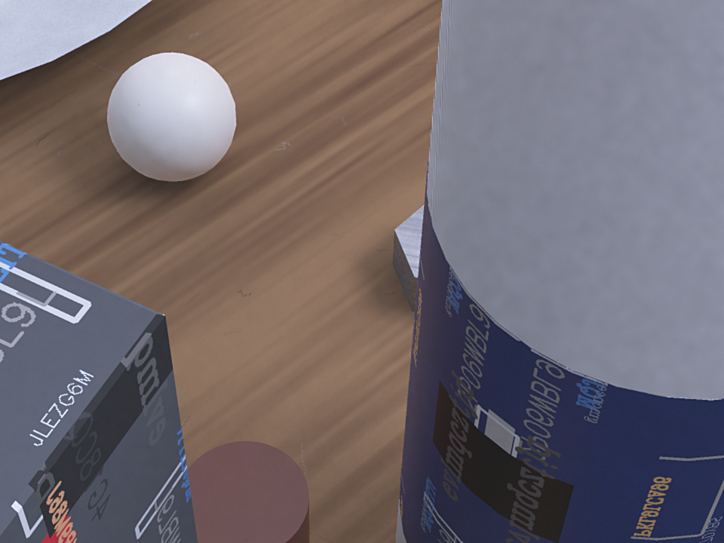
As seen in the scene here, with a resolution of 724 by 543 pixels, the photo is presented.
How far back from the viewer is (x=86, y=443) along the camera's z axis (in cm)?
18.6

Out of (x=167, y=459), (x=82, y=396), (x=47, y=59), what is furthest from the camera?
(x=47, y=59)

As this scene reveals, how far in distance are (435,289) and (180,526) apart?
0.066m

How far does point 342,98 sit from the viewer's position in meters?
0.494

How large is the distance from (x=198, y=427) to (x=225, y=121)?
0.097 meters

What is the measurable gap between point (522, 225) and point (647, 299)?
0.022m

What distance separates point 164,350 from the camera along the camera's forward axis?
0.197 metres

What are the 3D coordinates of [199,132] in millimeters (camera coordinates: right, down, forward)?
(-49, -42, 443)

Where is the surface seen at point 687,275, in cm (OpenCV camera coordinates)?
(4.7, 0.1, 21.5)

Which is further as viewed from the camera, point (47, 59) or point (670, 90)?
point (47, 59)

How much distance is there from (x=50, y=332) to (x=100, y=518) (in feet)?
0.091

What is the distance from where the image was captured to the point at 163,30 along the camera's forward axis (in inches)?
20.14

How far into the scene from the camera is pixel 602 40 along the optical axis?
18.8cm

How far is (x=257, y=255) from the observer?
452 millimetres

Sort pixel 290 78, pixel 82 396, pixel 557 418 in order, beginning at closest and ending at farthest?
pixel 82 396 < pixel 557 418 < pixel 290 78

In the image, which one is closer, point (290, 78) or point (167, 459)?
point (167, 459)

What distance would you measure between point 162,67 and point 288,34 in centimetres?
7.8

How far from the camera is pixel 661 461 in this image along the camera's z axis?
0.255 meters

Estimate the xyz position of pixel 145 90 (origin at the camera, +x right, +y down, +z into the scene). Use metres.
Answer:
(-0.065, -0.054, 0.441)

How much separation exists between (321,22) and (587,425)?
0.957 ft

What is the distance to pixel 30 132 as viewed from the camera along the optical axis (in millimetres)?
481

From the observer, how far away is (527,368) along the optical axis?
24.9 centimetres

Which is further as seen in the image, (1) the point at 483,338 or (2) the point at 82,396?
(1) the point at 483,338
